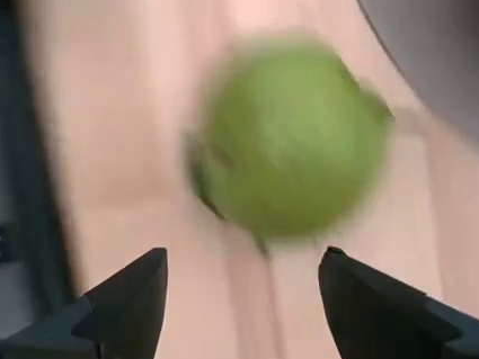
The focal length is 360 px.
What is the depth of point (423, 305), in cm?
6.7
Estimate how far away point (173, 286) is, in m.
0.183
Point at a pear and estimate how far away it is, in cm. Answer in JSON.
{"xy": [289, 140], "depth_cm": 11.2}
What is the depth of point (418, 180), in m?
0.194
